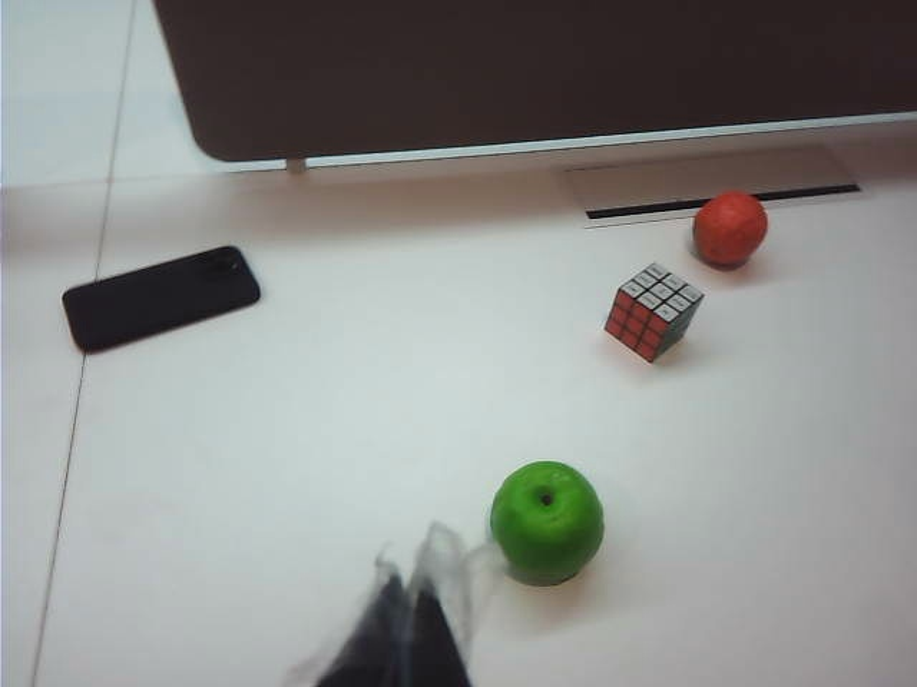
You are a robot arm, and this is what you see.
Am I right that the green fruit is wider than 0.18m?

nope

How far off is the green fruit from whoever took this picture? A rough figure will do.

Roughly 0.43m from the viewpoint.

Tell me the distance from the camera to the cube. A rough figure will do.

The depth is 0.58m.

